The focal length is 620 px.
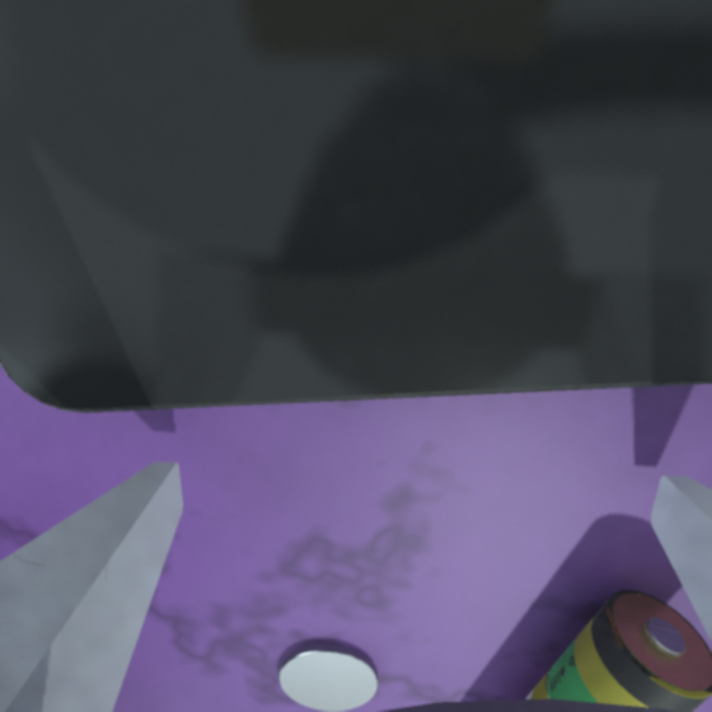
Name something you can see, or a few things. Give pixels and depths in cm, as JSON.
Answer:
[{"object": "coin", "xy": [328, 677], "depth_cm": 13.6}, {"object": "phone", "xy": [352, 198], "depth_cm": 7.7}]

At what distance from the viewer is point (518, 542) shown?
0.116 meters

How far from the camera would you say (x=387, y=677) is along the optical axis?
13.8 cm

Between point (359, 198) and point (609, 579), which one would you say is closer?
point (359, 198)

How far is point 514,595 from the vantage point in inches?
4.84

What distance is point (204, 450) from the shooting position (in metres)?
0.108

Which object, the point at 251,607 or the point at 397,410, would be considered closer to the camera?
the point at 397,410

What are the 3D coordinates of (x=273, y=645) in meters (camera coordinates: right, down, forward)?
(-0.018, 0.063, 0.135)

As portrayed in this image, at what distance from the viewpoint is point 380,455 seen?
107 millimetres

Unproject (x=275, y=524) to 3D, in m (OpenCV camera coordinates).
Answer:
(-0.015, 0.032, 0.116)

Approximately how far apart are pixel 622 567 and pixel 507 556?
2.2cm

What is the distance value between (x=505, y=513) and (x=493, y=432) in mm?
18

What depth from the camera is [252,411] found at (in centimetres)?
10.4

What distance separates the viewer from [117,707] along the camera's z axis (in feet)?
0.492

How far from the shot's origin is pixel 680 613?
12.3 cm

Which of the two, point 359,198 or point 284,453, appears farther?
point 284,453

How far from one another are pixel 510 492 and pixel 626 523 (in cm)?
2.2

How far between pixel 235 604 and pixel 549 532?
0.065 metres
